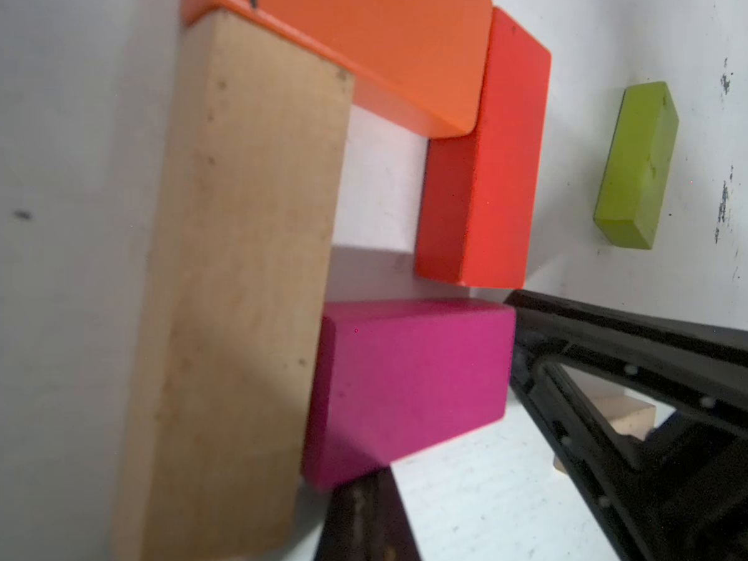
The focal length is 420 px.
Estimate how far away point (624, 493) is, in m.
0.109
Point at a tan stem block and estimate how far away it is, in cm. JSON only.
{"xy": [231, 288], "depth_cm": 6.1}
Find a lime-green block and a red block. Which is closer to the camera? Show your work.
Lime-green block: pixel (637, 165), depth ≈ 17.1 cm
Red block: pixel (484, 158), depth ≈ 9.6 cm
Depths: 9.6 < 17.1
Closer: red block
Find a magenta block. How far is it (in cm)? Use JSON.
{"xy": [412, 385], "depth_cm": 8.7}
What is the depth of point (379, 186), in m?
0.097
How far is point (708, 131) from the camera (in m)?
0.289
